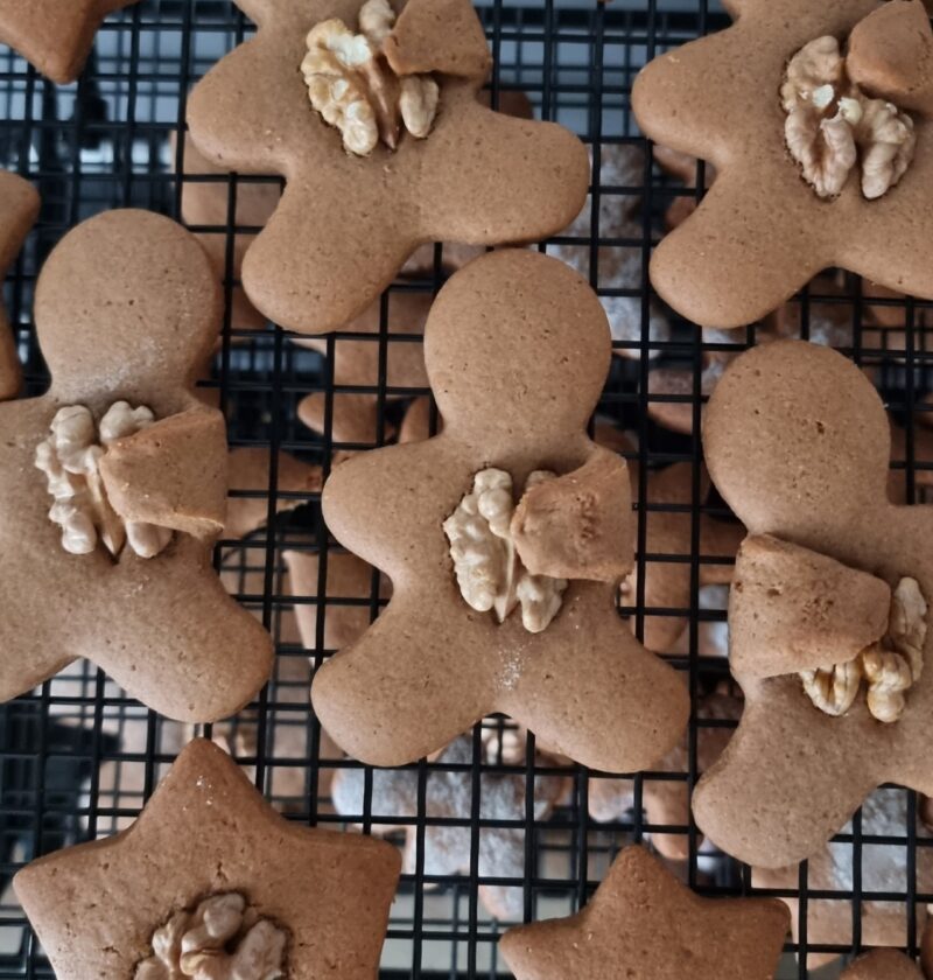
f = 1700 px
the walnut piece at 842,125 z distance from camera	29.2 cm.
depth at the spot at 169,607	29.2 cm.
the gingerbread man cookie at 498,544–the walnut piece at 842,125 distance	9.3 cm.
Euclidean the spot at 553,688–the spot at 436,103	10.4 cm.
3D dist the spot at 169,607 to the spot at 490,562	5.6 cm.
